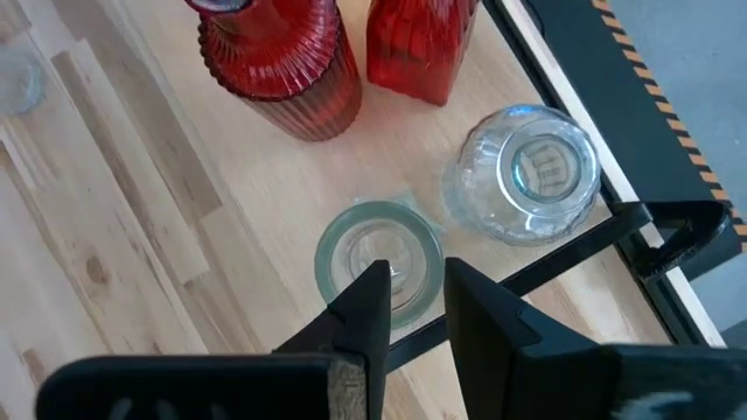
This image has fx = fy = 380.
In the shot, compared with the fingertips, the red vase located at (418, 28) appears higher.
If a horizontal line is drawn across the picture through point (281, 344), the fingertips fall above it.
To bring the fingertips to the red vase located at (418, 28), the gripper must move 0.2 in to the right, 2.8 in up and 3.3 in forward.
